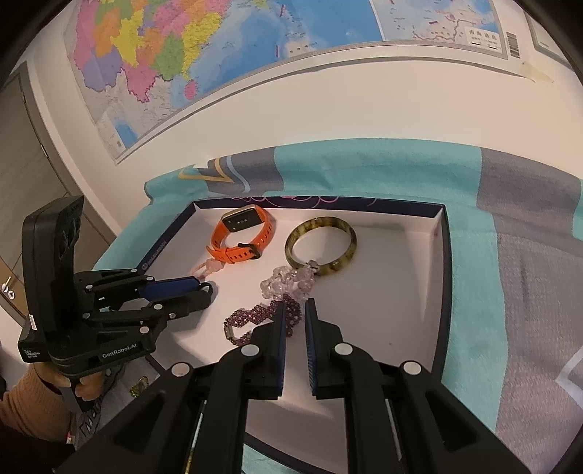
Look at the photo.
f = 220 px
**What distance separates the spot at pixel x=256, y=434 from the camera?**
That's 10.4 cm.

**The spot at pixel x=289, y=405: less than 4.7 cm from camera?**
No

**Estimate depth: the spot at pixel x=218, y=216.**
27.2 cm.

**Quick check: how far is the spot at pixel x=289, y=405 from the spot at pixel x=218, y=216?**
About 23.1 cm apart.

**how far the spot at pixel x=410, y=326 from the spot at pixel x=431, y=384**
7.5 cm

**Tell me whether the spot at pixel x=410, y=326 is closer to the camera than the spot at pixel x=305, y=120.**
Yes

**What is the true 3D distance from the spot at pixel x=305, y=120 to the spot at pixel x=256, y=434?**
Somewhere around 30.6 cm.

